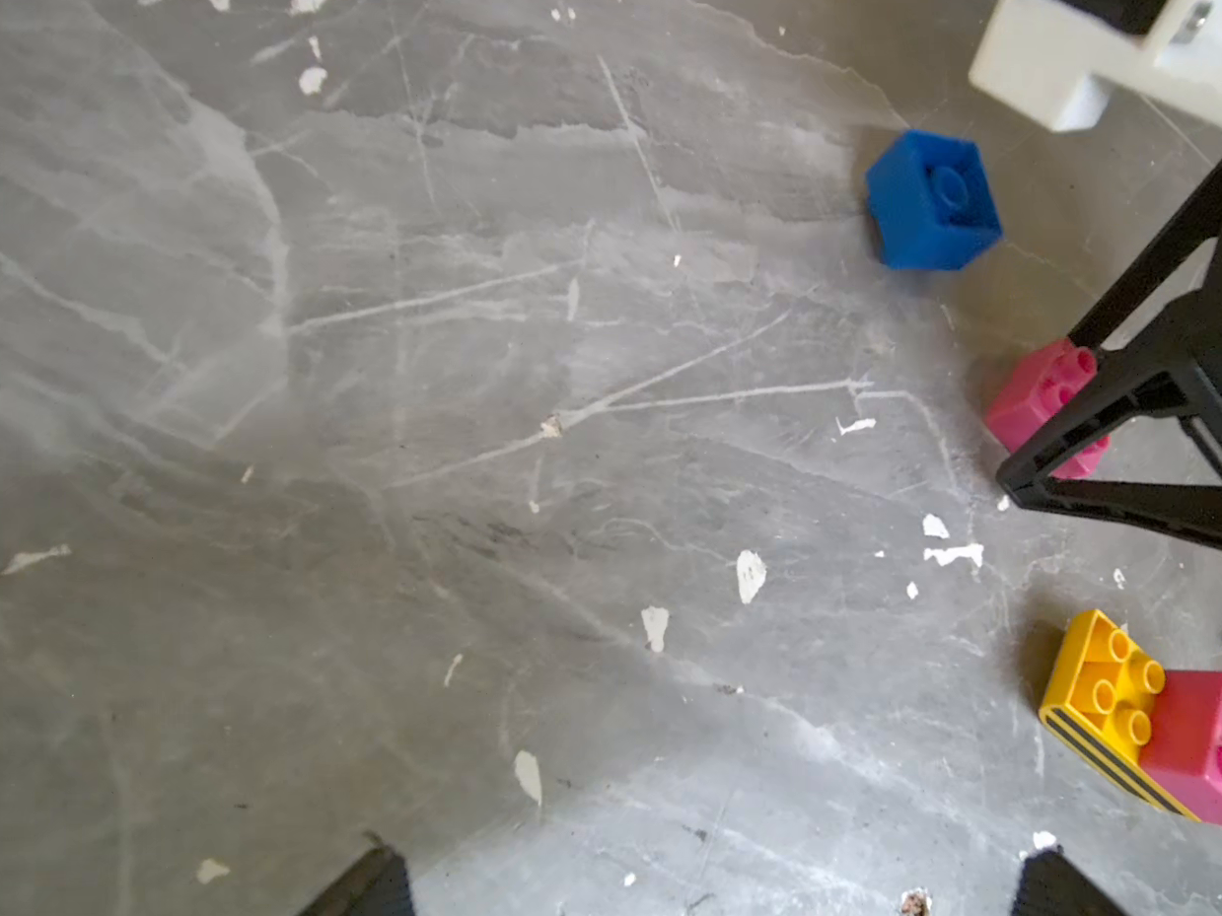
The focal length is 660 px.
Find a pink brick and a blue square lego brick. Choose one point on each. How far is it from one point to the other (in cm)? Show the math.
Pink brick: pixel (1220, 750), depth ~ 18.1 cm
Blue square lego brick: pixel (930, 200), depth ~ 19.7 cm
Offset in the image plane ~ 16.5 cm
Depth offset = 19.7 - 18.1 = 1.6 cm
Total distance = sqrt(offset in the image plane**2 + depth offset**2) = sqrt(16.5**2 + 1.6**2) = 16.6 cm
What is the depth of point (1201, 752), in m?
0.181
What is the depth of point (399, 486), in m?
0.149
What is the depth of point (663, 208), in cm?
18.7
